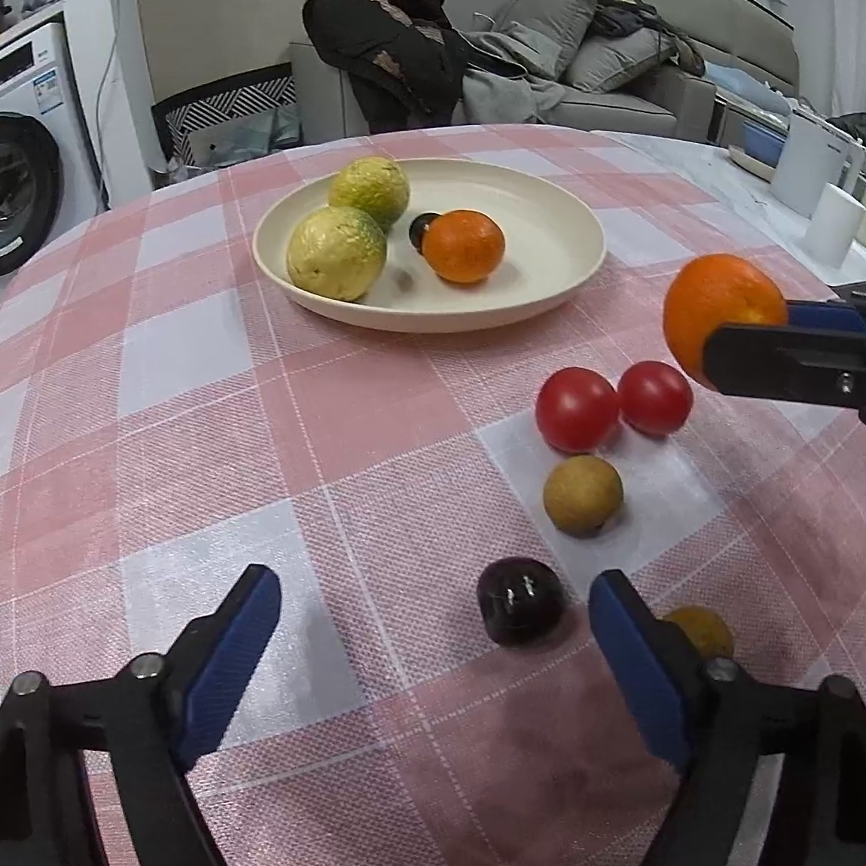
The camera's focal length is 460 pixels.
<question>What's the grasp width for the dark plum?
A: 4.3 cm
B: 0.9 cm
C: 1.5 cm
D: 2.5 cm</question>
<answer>D: 2.5 cm</answer>
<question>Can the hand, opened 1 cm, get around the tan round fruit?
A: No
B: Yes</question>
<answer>A: No</answer>
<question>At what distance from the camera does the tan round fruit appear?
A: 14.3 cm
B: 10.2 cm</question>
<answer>A: 14.3 cm</answer>
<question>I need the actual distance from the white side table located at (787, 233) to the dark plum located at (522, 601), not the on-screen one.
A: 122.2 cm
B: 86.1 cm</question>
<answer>B: 86.1 cm</answer>
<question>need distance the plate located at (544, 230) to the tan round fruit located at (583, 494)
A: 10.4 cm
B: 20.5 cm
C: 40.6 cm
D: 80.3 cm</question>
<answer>B: 20.5 cm</answer>
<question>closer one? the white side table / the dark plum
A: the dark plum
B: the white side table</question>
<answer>A: the dark plum</answer>
